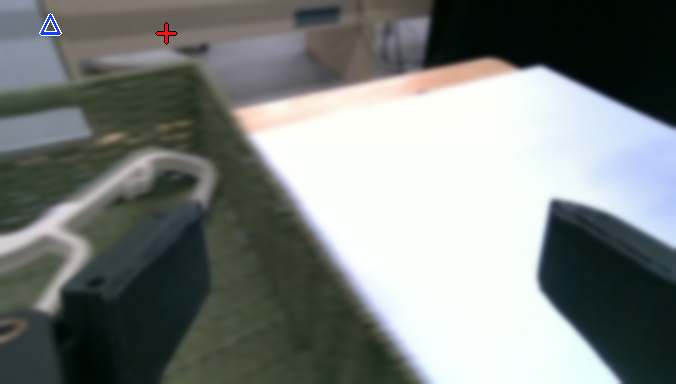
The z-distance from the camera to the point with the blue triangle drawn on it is 112.2 cm.
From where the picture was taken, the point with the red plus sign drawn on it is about 132.0 cm away.
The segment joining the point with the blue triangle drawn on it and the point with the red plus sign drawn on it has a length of 32.7 cm.
